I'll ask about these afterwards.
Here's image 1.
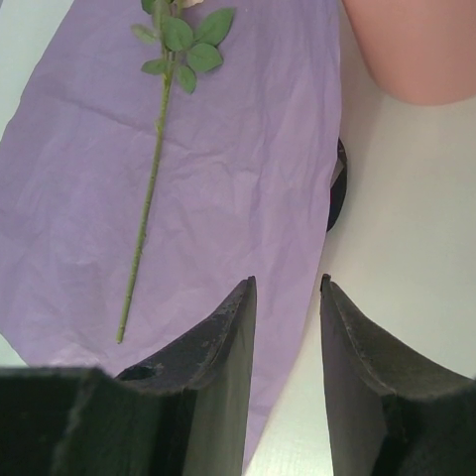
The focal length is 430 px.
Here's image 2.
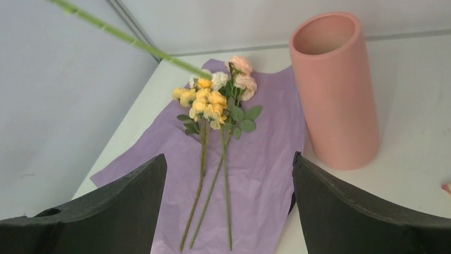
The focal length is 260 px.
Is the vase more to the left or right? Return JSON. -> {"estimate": "right"}
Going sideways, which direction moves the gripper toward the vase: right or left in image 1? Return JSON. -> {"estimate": "right"}
